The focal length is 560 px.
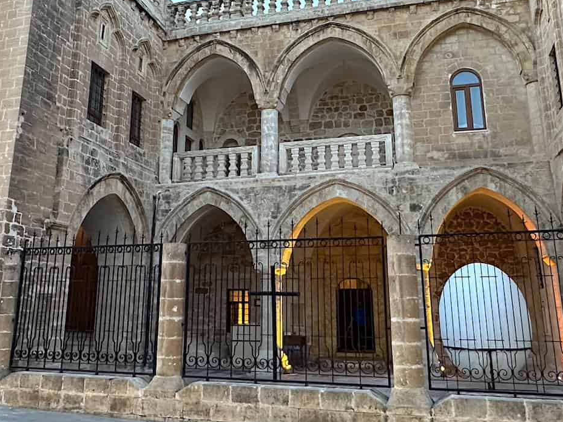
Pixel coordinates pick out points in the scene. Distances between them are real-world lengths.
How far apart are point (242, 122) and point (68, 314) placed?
765 centimetres

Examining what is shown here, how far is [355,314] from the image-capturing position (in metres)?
14.2

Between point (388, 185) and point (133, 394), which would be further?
point (388, 185)

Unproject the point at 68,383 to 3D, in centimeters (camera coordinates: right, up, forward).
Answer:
(-280, -224, 757)

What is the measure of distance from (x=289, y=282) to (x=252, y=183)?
2658 millimetres

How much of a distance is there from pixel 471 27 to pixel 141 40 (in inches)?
284

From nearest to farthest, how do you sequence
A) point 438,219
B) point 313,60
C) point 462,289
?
point 462,289
point 438,219
point 313,60

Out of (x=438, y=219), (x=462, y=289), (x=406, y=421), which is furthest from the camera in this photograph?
(x=438, y=219)

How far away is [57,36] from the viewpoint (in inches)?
380

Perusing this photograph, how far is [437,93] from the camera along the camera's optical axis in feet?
38.4

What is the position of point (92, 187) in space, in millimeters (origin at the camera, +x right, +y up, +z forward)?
(-3538, 457, 10447)

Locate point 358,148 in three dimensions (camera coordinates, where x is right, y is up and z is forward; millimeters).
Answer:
(1607, 1313, 11762)

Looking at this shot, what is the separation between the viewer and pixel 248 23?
12722 millimetres

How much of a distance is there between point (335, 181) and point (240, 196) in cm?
207

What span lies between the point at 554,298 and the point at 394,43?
607 cm

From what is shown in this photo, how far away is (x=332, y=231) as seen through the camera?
14.6 metres

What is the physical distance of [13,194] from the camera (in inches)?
337

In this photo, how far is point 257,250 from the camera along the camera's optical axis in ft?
38.6

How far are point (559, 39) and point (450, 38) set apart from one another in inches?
105

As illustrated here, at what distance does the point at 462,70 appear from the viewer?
1173 cm

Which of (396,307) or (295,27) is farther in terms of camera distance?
(295,27)

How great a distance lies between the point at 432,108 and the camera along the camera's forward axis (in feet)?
38.2

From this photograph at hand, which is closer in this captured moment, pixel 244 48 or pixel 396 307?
pixel 396 307
